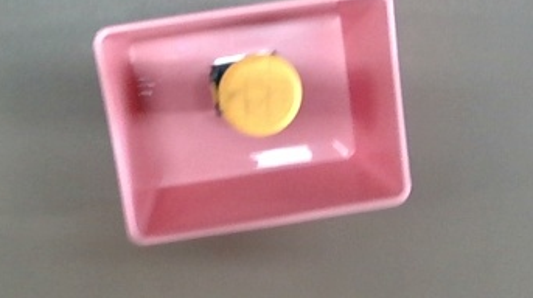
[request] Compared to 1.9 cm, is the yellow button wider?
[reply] Yes.
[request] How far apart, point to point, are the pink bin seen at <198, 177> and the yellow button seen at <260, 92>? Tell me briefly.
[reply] Looks like 10.6 cm.
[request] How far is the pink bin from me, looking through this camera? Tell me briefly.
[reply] Close to 36.9 cm.
